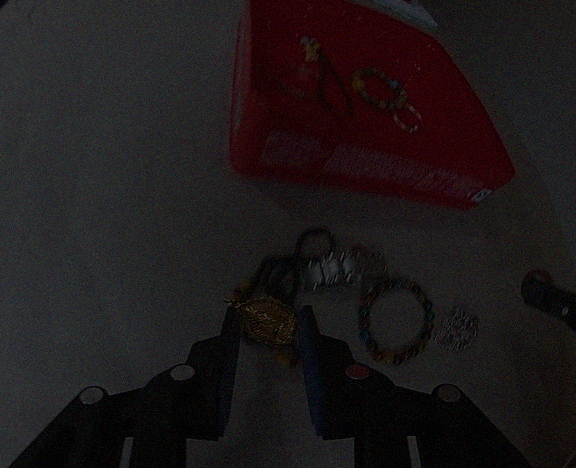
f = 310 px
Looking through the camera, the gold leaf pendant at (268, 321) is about 15.1cm away.
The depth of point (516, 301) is 25.2cm.
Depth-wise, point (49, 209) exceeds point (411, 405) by 8.1cm.
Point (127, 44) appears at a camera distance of 22.6cm.
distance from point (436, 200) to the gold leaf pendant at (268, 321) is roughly 19.0cm
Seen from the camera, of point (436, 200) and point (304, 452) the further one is point (436, 200).
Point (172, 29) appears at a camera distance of 25.3cm.
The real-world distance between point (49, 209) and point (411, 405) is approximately 21.0cm.
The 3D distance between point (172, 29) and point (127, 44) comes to 5.3cm.
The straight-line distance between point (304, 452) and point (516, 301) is 26.5cm.
